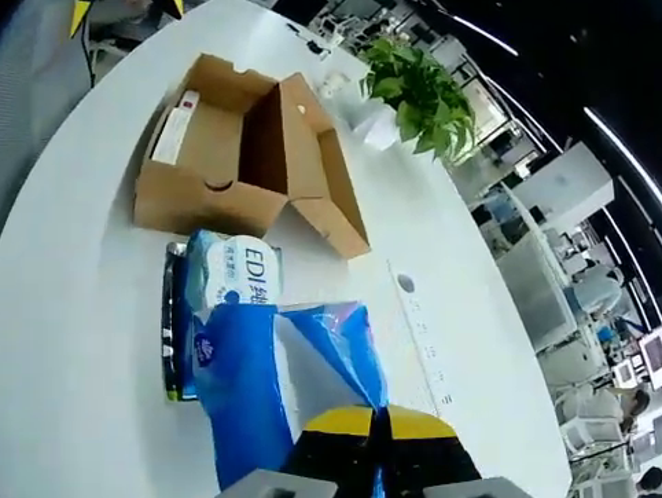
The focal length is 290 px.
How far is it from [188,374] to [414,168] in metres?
0.875

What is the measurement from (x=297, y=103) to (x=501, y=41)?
5773mm

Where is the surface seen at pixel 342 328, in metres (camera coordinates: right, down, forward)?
(0.005, 0.038, 0.137)

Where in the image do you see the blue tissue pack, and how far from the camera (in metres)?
(289, 383), 0.113 metres

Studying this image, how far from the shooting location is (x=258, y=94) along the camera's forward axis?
44.6 cm

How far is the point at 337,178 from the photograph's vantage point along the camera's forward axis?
485 millimetres

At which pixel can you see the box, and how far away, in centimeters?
(238, 156), 41.0 centimeters

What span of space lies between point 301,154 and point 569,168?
5.878 m

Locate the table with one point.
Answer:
(67, 370)

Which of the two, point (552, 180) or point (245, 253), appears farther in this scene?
point (552, 180)

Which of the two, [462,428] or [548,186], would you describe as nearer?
[462,428]

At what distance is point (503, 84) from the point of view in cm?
480.7

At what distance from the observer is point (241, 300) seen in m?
0.216

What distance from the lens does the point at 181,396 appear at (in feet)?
0.647

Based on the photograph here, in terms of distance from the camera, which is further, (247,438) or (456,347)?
(456,347)

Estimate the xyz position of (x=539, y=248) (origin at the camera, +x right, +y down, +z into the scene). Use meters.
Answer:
(0.786, -0.015, 0.900)

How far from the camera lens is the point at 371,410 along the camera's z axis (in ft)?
0.322

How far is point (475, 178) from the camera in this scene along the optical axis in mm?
5151

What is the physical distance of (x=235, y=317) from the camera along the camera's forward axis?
0.130 metres

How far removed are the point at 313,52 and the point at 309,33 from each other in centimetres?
42.9
